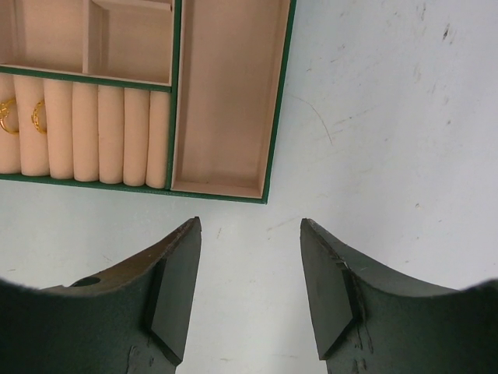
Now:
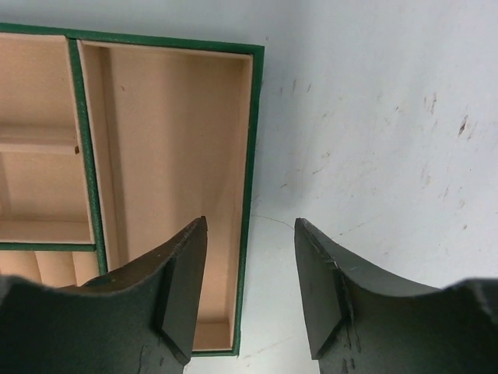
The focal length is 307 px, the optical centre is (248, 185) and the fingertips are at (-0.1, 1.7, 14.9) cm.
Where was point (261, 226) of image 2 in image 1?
[290, 103]
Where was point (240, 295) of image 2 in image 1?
[270, 159]
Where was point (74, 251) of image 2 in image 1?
[154, 90]
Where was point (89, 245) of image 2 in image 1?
[167, 86]
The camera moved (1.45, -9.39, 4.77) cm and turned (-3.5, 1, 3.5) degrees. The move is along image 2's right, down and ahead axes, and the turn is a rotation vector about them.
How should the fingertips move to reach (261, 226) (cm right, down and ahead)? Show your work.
Same point in image 1: (290, 103)
Lens distortion: small
With the camera's turn undone = (290, 103) rotated by (3.5, -1, -3.5) degrees = (280, 80)
Parallax in y = 80 - 226 = -146 px
Pixels from centre = 80 - 185 = -105 px
Depth = (focal length * move down - pixels from centre * move ahead) / parallax = (307 * (-9.39) - (-105) * 4.77) / (-146) = (-2882.73 - (-500.85)) / (-146) = -2381.88 / (-146) = 16.3 cm
Right of the camera = (x - centre x) * depth / focal length = (261 - 248) * 16.3 / 307 = 0.7 cm
Down from the camera = (y - centre y) * depth / focal length = (226 - 185) * 16.3 / 307 = 2.2 cm
From the fingertips = (right, down, depth) - fingertips = (0.7, 2.2, 16.3) - (-0.1, 1.7, 14.9) = (0.8, 0.5, 1.4) cm
Between the fingers? maybe
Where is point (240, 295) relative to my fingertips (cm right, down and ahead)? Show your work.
Same point in image 1: (270, 159)
Lens distortion: small
With the camera's turn undone = (270, 159) rotated by (3.5, -1, -3.5) degrees = (263, 139)
Parallax in y = 139 - 295 = -156 px
Pixels from centre = 139 - 185 = -46 px
Depth = (focal length * move down - pixels from centre * move ahead) / parallax = (307 * (-9.39) - (-46) * 4.77) / (-156) = (-2882.73 - (-219.42)) / (-156) = -2663.31 / (-156) = 17.1 cm
Right of the camera = (x - centre x) * depth / focal length = (240 - 248) * 17.1 / 307 = -0.4 cm
Down from the camera = (y - centre y) * depth / focal length = (295 - 185) * 17.1 / 307 = 6.1 cm
From the fingertips = (right, down, depth) - fingertips = (-0.4, 6.1, 17.1) - (-0.1, 1.7, 14.9) = (-0.3, 4.4, 2.2) cm
Between the fingers? no
